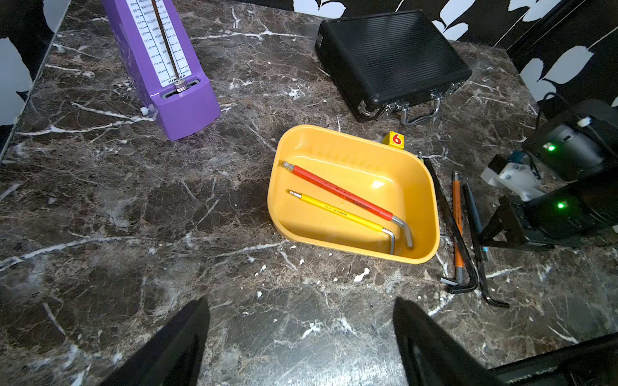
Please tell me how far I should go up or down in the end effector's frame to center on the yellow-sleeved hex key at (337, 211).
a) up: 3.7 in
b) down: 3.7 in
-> b
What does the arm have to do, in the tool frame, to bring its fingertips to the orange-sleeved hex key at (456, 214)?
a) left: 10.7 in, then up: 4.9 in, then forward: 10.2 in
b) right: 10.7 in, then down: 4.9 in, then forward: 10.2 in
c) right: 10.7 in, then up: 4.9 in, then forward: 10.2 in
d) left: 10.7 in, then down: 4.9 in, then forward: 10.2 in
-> b
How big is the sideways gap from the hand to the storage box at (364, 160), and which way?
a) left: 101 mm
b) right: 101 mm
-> b
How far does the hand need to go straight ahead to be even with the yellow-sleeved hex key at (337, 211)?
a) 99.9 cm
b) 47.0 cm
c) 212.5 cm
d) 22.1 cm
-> d
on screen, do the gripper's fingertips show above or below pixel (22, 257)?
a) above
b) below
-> b
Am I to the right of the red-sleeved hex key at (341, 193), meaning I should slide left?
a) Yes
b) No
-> b
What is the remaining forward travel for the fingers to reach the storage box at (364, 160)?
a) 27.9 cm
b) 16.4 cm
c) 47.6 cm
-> a
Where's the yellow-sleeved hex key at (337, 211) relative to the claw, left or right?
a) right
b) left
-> a
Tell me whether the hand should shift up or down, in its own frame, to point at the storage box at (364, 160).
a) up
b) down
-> b
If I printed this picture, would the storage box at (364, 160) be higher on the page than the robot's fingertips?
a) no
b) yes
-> b
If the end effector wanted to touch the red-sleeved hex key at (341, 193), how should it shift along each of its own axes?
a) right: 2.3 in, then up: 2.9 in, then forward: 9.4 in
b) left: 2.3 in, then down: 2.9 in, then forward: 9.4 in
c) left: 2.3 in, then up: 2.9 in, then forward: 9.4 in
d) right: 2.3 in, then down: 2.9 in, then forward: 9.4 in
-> d
